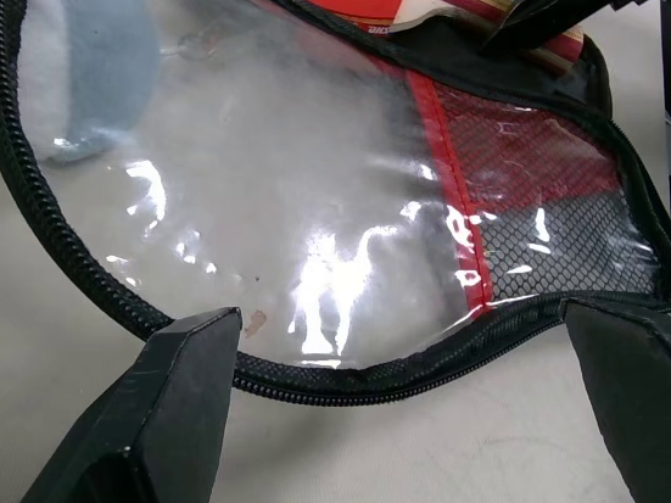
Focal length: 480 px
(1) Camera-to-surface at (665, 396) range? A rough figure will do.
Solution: 7 centimeters
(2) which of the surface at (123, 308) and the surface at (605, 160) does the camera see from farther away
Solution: The surface at (605, 160)
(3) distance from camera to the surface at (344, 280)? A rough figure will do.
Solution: 15 centimeters
